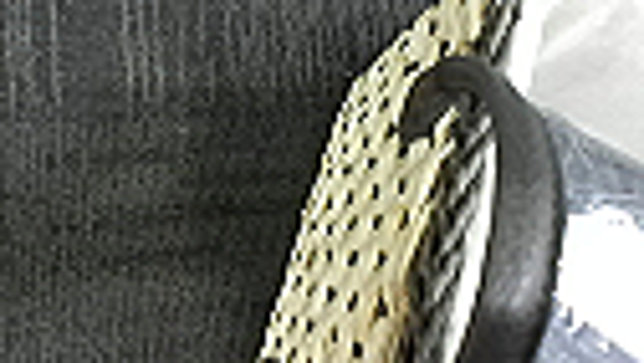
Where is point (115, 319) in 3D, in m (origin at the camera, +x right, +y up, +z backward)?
(-0.114, -0.076, -0.255)

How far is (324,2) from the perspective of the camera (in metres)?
0.324

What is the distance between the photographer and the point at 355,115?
26.5cm

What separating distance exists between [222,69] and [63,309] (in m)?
0.166

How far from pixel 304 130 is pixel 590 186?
17.6 centimetres

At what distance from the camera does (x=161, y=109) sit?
280mm

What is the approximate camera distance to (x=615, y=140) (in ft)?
0.873

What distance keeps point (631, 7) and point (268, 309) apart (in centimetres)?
23.6

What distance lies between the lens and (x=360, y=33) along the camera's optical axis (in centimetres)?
32.8

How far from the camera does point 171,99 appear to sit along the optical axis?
282 millimetres

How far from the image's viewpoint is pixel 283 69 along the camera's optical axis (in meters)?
0.307

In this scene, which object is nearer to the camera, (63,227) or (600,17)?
(600,17)

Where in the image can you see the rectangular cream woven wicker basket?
(360,278)

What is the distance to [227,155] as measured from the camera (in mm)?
287

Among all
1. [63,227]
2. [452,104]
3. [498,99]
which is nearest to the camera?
[498,99]

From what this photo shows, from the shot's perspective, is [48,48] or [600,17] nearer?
[600,17]

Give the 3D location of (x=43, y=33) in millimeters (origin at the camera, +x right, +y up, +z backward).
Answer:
(-160, 85, -268)

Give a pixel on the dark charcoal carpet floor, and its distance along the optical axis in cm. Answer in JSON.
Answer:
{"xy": [79, 166], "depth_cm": 26.2}

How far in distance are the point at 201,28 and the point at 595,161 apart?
9.96 inches
